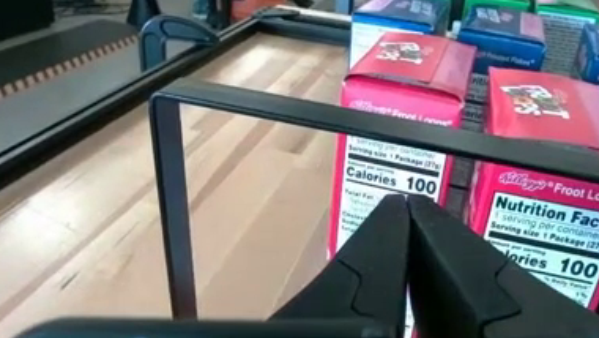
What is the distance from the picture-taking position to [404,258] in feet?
0.245

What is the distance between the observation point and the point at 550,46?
0.326 meters

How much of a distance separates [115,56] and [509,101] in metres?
3.259

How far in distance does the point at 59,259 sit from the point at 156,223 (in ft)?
0.208

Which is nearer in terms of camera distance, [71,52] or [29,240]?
[29,240]

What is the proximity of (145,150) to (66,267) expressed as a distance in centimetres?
15.1

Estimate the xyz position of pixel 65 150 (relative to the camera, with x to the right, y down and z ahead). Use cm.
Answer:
(-19.8, -1.7, 46.3)

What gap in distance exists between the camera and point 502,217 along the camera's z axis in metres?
0.151

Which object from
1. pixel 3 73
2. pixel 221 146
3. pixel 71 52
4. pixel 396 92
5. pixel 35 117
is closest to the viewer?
pixel 396 92

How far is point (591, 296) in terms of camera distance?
153mm

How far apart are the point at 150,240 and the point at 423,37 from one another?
9.25 inches

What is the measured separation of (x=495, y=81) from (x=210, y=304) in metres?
0.214

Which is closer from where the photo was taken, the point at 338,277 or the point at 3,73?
the point at 338,277

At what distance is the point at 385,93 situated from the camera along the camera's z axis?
6.93 inches

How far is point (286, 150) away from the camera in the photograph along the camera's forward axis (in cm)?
47.9

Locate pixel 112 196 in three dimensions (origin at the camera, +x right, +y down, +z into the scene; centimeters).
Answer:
(-13.9, 2.0, 40.6)

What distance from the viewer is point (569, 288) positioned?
0.506 feet

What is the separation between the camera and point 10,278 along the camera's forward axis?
332mm

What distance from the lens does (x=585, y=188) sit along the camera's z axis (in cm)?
13.7

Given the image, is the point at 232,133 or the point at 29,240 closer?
the point at 29,240

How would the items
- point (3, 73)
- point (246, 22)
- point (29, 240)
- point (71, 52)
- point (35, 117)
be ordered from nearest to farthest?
point (29, 240), point (246, 22), point (35, 117), point (3, 73), point (71, 52)

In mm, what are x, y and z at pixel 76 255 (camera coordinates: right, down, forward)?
(-141, 54, 350)

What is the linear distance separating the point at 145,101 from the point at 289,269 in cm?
29.8
